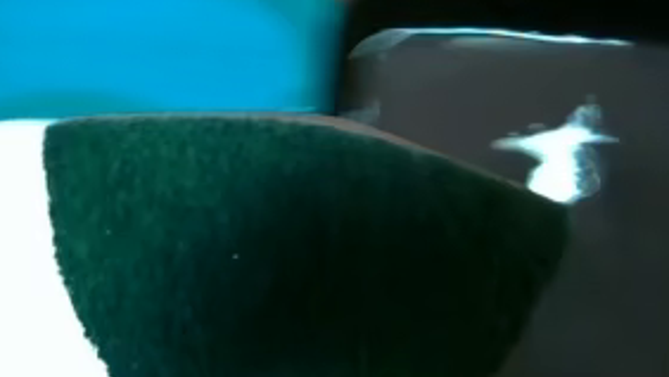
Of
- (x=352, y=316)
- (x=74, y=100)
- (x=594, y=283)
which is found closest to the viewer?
(x=352, y=316)

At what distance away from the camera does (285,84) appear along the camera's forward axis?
271 millimetres

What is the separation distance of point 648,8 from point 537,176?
0.200 feet

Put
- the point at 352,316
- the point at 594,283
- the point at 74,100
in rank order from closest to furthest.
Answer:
the point at 352,316 → the point at 594,283 → the point at 74,100

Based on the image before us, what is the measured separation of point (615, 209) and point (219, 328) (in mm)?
206

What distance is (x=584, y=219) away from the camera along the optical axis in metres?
0.26

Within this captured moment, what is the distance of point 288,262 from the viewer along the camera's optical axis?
7.7cm

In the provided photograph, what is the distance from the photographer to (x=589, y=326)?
9.87 inches

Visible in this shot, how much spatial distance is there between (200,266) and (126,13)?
226 mm

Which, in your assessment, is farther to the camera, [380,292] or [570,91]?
[570,91]

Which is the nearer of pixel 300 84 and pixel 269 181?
pixel 269 181

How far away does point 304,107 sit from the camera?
10.60 inches

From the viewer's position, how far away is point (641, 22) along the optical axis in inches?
10.17

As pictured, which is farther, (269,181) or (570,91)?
(570,91)

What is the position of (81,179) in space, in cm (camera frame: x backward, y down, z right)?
(-8.3, -0.1, -2.8)

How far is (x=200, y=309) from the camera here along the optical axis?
0.08 meters

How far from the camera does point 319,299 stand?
3.03 inches

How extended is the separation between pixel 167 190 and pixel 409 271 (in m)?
0.03

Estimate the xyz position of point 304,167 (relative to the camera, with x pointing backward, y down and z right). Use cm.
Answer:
(-8.0, -0.2, -0.3)

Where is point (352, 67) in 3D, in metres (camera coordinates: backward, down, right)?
(-0.269, -0.041, 0.005)

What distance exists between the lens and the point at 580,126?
0.26 m

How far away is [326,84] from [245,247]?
196 millimetres

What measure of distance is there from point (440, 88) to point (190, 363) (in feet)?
0.67
